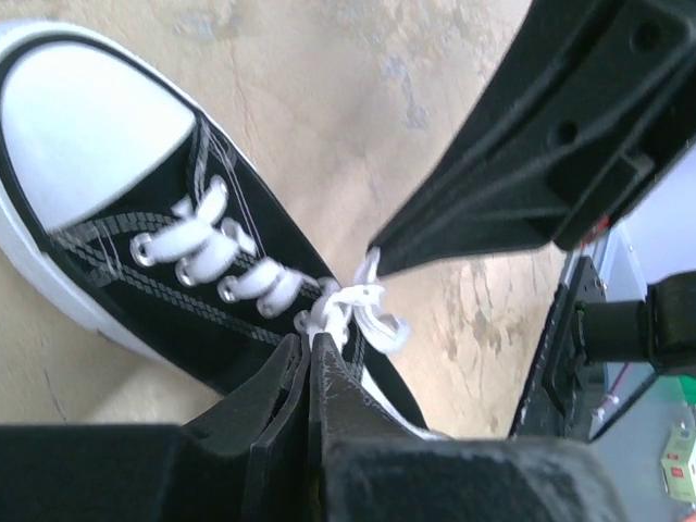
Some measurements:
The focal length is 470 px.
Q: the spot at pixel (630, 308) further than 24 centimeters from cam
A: yes
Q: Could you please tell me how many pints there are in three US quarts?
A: There are six US pints in three US quarts.
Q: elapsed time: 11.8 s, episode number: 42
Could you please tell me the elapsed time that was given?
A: 11.8 s
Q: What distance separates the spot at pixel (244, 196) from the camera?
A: 18.6 centimeters
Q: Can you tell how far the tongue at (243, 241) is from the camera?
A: 16.9 centimeters
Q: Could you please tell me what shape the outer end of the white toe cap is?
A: Rounded
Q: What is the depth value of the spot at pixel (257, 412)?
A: 8.1 centimeters
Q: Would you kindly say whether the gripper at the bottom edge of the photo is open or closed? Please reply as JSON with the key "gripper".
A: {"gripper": "closed"}
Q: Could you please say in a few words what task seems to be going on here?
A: Tying or untying a shoelace
